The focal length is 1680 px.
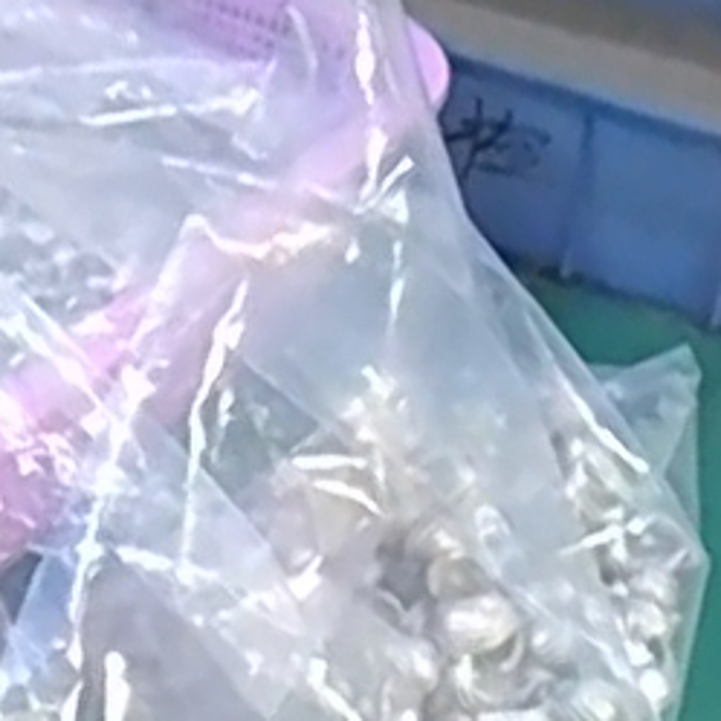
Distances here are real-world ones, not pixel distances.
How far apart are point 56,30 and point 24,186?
0.04m

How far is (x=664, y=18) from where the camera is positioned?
1.992ft

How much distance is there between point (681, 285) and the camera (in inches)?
18.90

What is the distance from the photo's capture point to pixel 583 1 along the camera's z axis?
62.9 cm

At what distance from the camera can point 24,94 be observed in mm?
429

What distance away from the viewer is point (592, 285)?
493 mm

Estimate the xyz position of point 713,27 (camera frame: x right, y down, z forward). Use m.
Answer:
(0.125, -0.117, 0.598)

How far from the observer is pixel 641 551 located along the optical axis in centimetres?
39.8

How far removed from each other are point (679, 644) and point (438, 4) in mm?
290

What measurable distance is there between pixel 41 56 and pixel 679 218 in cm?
17.7

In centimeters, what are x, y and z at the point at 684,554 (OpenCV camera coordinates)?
(7.8, 4.7, 39.9)

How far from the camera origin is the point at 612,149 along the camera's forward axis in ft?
1.52

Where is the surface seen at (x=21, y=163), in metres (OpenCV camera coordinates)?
(-0.084, -0.048, 0.420)

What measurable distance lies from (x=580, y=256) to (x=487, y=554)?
0.455ft

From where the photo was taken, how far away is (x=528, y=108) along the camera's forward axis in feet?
1.55

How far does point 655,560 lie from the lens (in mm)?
398

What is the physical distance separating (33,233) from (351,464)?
10.6cm
